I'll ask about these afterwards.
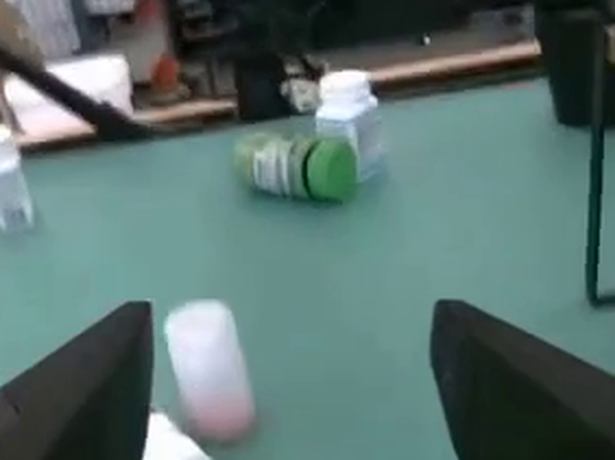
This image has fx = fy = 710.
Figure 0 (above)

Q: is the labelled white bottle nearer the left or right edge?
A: left
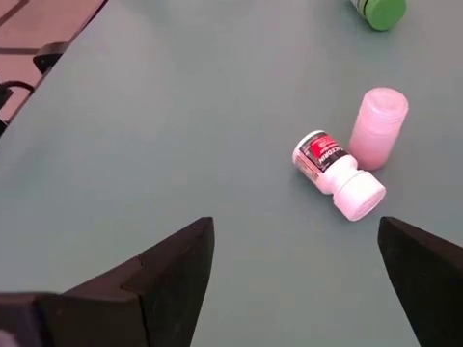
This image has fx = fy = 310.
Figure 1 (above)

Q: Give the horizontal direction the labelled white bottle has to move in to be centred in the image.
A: left
